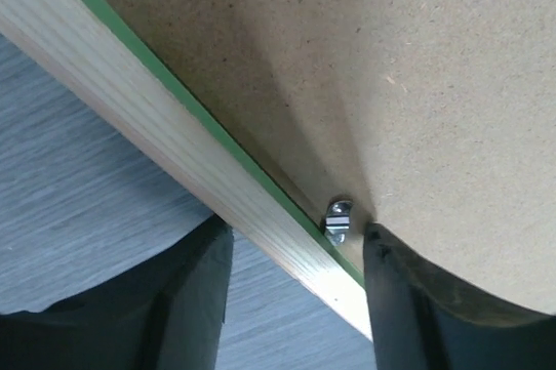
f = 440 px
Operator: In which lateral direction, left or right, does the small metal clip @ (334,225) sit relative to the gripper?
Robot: Right
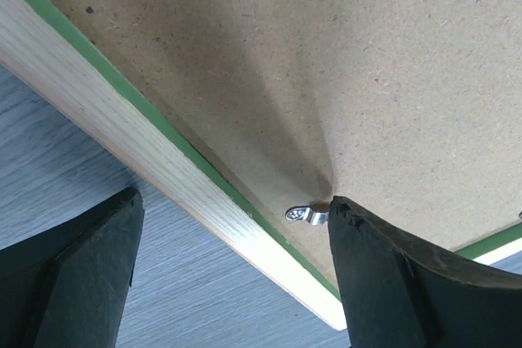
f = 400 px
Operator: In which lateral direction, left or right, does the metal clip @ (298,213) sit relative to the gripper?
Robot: Right
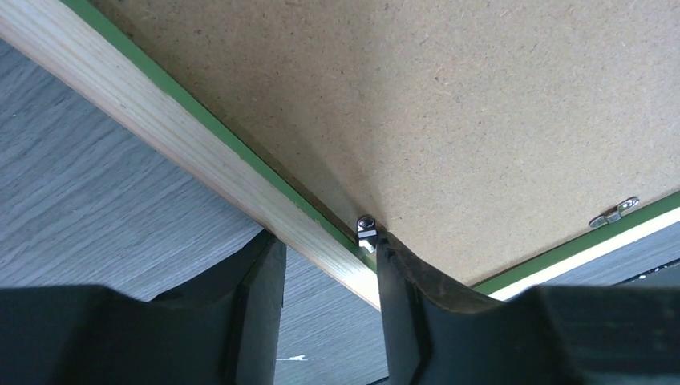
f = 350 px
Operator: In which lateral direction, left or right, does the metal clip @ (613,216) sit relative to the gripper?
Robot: Right
